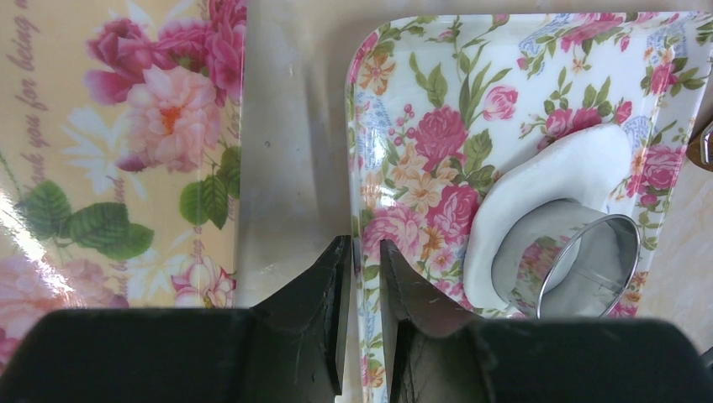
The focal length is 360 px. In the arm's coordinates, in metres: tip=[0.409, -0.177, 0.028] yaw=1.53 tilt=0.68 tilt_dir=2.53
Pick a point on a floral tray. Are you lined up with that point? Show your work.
Floral tray: at (473, 87)
Going straight down, the gripper lands at: (357, 243)
Offset right in the image ≈ 0.053 m
Offset up in the image ≈ 0.063 m
Image right, in the arm's axes = (cos(yaw), sin(yaw)) = (cos(1.53), sin(1.53)) = (0.041, 0.999)
Image up, in the arm's axes = (-sin(yaw), cos(yaw)) = (-0.999, 0.041)
Move = offset right × image right + offset up × image up = 0.053 × (0.041, 0.999) + 0.063 × (-0.999, 0.041) = (-0.061, 0.056) m
New position = tip + move = (0.409, -0.177) + (-0.061, 0.056) = (0.348, -0.121) m
Length of the move = √((-0.061)² + 0.056²) = 0.083 m
Lined up (within 0.02 m)? 0.083 ≥ 0.02, so no
